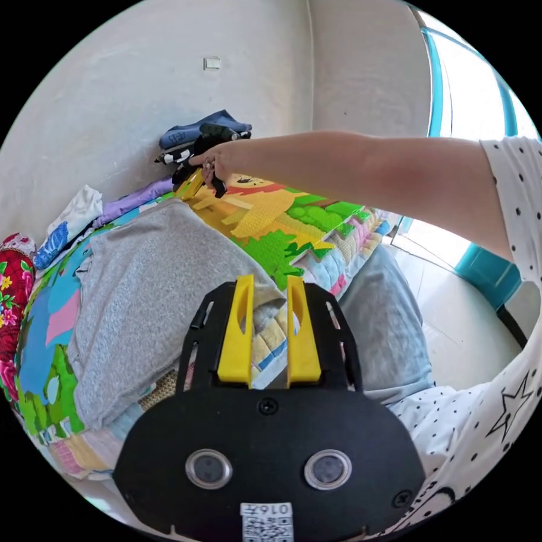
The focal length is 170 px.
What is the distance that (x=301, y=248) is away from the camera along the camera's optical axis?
290 millimetres

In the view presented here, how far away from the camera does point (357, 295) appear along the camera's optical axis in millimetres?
396

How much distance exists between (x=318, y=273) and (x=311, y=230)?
0.090 m

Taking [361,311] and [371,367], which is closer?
[371,367]

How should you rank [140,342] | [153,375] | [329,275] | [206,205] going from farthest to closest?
[206,205] → [329,275] → [140,342] → [153,375]

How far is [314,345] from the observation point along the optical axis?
71 millimetres

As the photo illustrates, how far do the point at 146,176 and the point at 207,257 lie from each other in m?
1.041

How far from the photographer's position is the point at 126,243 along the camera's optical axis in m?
0.314

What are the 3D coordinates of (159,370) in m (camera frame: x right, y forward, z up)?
(-0.122, 0.140, -0.108)

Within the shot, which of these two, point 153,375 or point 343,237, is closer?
point 153,375

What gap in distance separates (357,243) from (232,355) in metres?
0.378

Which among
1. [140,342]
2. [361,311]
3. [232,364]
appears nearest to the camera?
[232,364]

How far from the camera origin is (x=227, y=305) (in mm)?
92

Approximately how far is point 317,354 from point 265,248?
0.801 ft

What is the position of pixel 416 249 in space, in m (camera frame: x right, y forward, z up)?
(1.793, 1.588, 0.276)

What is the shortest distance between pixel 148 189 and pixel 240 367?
2.880 ft

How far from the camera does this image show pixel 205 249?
0.257 m

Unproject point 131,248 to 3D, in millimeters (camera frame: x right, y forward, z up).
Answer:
(-309, 296, 52)

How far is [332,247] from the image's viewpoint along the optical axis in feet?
0.972

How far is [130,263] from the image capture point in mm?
261

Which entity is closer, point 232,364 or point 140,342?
point 232,364

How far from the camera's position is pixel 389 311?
0.335 m

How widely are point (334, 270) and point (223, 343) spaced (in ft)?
0.954
